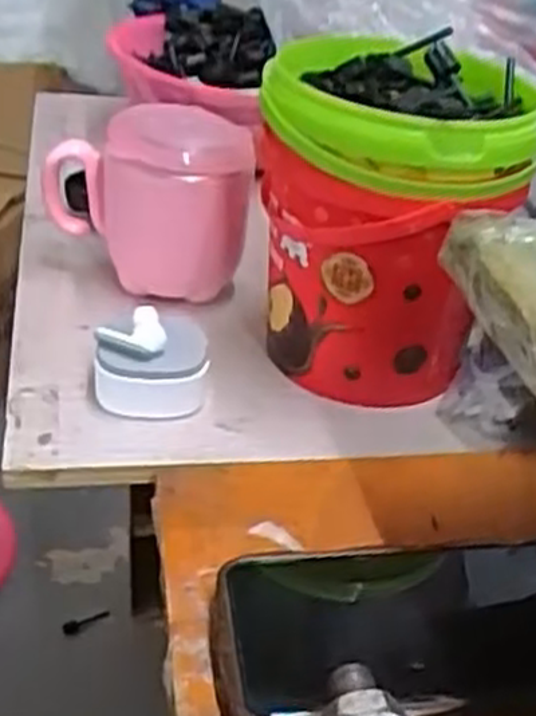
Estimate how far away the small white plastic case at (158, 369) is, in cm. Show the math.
Opposite edges: (93, 362), (210, 362)
Actual span ~ 5.6 cm
Apparent span = 210 - 93 = 117 px
Focal length ~ 990 px
Depth = focal length * actual span / apparent span = 990 * 5.6 / 117 = 47.4 cm
